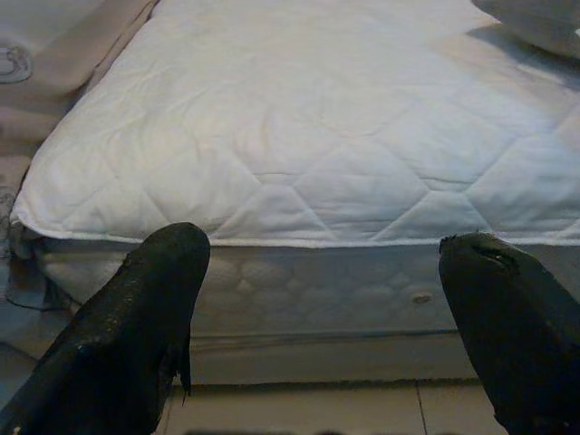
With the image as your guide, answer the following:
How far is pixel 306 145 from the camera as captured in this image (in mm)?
428

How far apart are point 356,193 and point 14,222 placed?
413 mm

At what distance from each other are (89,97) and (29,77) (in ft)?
0.264

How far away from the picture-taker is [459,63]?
48.3 cm

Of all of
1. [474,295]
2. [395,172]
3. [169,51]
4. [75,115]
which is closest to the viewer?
[474,295]

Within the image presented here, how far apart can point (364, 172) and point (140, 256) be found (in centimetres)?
34.8

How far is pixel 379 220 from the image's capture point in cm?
40.0

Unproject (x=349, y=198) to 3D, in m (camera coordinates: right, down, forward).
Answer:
(0.062, -0.024, 0.401)

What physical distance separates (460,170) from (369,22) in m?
0.365

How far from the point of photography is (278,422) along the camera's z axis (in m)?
0.778

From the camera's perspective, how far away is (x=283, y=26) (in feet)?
2.172

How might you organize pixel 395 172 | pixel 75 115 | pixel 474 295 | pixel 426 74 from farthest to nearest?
pixel 75 115 > pixel 426 74 > pixel 395 172 > pixel 474 295

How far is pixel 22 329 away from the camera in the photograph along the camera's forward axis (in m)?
0.532

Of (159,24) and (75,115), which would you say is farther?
(159,24)

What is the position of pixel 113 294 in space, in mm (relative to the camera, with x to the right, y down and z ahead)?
(-32, 13, 66)

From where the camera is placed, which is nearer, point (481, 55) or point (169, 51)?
point (481, 55)

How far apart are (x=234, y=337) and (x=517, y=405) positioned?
56.2 centimetres

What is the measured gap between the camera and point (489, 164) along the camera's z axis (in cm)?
38.7

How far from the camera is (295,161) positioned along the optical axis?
420 millimetres

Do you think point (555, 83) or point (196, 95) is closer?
point (555, 83)

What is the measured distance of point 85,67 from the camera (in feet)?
2.105

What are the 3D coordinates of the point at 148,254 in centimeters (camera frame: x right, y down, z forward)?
(-3.1, 0.7, 8.0)

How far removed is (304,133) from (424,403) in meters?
0.626
